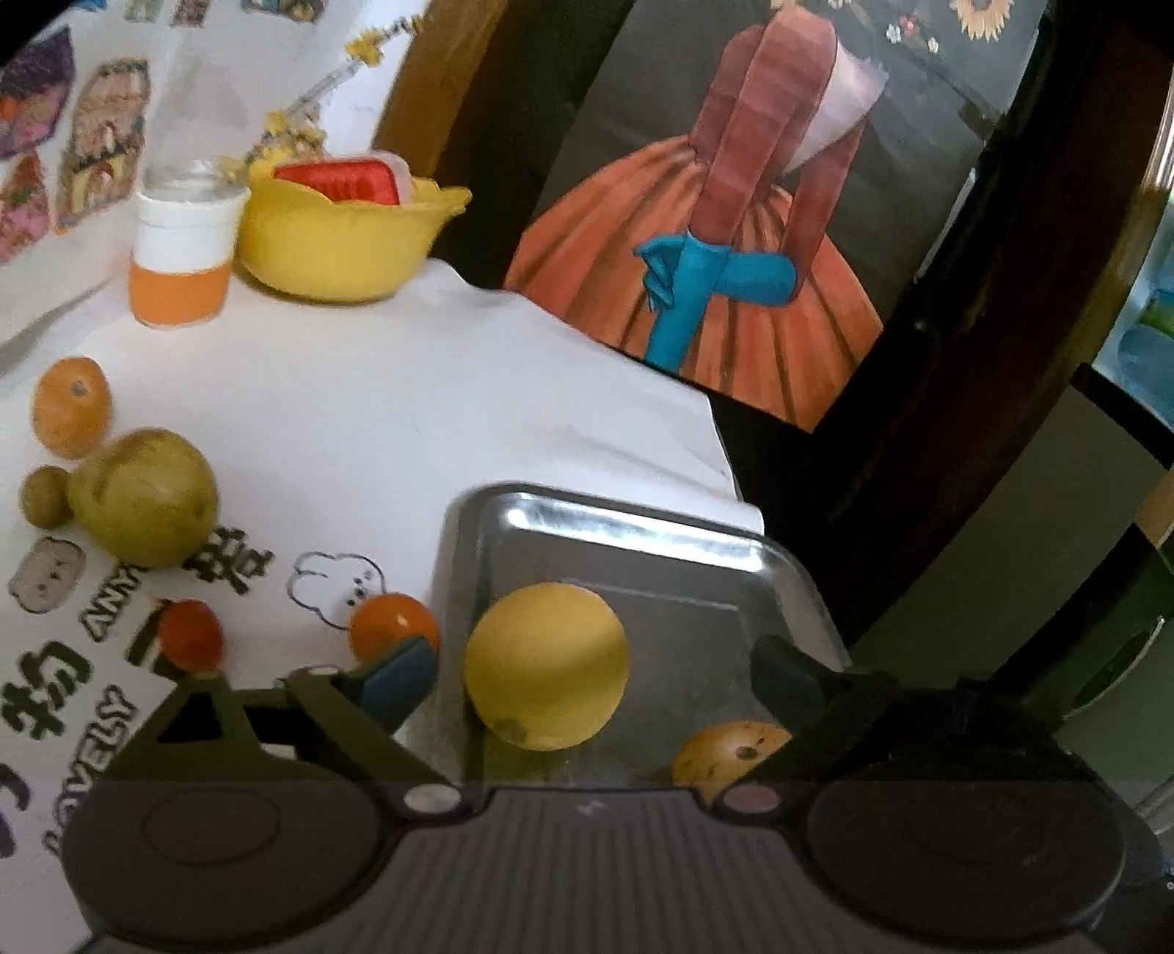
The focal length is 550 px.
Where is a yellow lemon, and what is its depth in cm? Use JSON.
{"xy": [547, 666], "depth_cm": 16.2}
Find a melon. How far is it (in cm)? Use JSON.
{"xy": [731, 756], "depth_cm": 16.8}
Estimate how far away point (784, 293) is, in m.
0.765
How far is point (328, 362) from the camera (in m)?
0.320
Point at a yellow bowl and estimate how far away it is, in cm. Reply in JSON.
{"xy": [338, 235], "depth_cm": 31.5}
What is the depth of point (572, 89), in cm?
56.9
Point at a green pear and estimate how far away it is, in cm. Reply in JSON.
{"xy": [147, 500], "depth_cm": 13.9}
